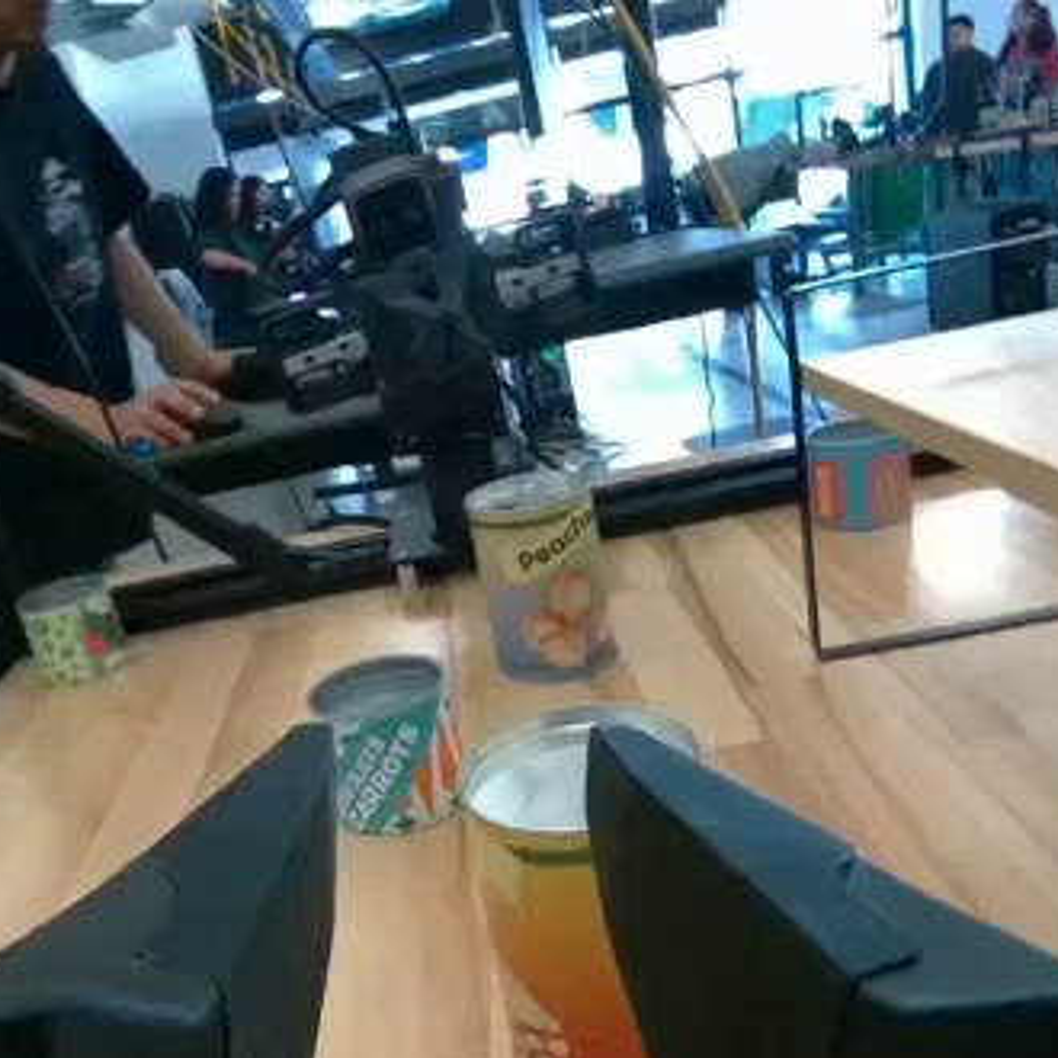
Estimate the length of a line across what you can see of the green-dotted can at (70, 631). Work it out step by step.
Real size ~ 6.2 cm
Edges: (29, 646), (117, 616)
Apparent size = sqrt((117 - 29)**2 + (646 - 616)**2) = 93 px
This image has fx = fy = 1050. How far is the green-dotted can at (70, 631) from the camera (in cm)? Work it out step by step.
Distance from the camera = focal length * real size / apparent size = 1050 * 6.2 / 93 = 70.0 cm
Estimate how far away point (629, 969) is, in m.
0.093
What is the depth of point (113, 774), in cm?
56.7
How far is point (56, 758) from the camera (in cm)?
60.3
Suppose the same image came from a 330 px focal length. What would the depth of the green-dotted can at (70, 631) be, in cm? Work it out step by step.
Distance from the camera = focal length * real size / apparent size = 330 * 6.2 / 93 = 22.0 cm
